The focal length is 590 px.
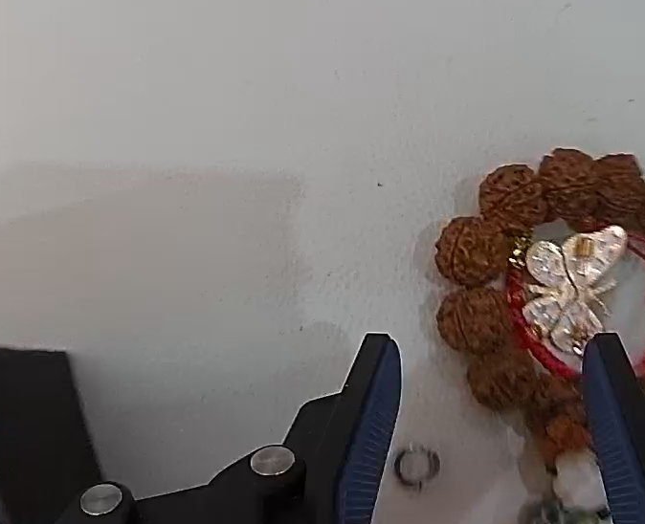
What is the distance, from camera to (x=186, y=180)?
6.55 inches

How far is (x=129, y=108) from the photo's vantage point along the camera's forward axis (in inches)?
6.66

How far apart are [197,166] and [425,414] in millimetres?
94

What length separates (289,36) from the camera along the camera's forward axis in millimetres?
174

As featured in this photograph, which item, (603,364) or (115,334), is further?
(115,334)

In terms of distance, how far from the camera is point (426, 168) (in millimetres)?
168

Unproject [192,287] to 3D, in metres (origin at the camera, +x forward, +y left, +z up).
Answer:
(0.162, 0.036, -0.007)

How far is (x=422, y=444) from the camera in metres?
0.157

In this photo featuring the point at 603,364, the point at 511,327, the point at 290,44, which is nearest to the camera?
the point at 603,364

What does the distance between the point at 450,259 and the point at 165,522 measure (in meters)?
0.102

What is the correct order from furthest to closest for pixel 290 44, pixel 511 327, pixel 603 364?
pixel 290 44 > pixel 511 327 > pixel 603 364

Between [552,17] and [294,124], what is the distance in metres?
0.095

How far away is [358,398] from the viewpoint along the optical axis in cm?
9.2

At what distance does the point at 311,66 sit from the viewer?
17.2 centimetres

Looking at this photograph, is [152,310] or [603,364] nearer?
[603,364]

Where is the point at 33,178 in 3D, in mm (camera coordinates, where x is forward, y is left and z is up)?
(165, 91, 22)

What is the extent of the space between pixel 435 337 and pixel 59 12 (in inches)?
6.30

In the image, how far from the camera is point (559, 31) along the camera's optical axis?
0.576 ft

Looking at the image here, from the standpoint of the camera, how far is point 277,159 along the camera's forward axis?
16.8 cm

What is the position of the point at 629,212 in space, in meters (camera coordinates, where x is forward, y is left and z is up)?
(0.153, -0.088, 0.013)

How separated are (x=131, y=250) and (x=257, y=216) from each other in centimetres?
3.8

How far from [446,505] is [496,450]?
2.1 cm

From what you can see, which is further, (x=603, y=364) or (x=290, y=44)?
(x=290, y=44)
